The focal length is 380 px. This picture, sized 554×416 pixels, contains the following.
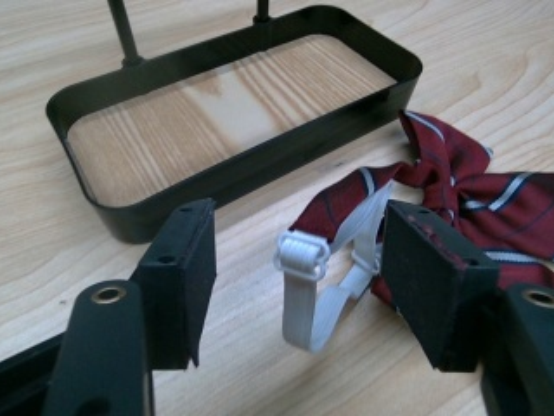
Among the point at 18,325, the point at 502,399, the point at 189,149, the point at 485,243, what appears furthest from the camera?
the point at 189,149

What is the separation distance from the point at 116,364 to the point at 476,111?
258 mm

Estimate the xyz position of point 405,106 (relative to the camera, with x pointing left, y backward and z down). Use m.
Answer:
(-0.079, -0.233, -0.062)

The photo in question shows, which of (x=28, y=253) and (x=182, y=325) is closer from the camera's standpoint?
(x=182, y=325)

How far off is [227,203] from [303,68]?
11.6 cm

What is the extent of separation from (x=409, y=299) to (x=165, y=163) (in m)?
0.149

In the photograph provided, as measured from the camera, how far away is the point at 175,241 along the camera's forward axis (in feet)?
0.261

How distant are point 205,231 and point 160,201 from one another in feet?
0.263

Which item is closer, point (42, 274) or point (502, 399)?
point (502, 399)

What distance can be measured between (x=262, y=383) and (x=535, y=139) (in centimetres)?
21.3

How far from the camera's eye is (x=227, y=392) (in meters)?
0.144

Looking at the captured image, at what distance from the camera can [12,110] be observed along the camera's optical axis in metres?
0.233

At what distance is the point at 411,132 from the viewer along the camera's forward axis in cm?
20.5

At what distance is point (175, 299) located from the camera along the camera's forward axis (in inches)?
2.84

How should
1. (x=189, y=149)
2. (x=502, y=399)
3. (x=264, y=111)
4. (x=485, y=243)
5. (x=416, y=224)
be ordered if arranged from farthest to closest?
(x=264, y=111), (x=189, y=149), (x=485, y=243), (x=416, y=224), (x=502, y=399)

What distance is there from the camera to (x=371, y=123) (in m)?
0.222

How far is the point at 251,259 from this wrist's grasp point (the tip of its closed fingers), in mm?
68

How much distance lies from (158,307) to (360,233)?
12.1 cm

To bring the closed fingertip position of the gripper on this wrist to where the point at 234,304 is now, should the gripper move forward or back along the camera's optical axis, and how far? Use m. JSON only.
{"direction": "forward", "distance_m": 0.051}

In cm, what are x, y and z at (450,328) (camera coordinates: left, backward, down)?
(-3.3, -7.3, 2.3)

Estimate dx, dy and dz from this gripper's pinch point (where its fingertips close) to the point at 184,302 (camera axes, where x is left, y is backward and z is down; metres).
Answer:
(0.023, 0.041, 0.011)

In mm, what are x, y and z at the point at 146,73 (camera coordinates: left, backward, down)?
(78, -221, -80)

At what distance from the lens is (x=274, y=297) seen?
0.167 m

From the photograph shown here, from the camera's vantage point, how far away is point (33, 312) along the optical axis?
0.519 feet

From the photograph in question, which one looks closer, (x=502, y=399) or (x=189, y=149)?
(x=502, y=399)

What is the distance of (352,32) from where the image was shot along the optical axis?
26.0 cm

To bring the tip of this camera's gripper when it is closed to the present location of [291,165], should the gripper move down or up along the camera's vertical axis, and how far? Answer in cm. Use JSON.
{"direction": "up", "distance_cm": 3.1}
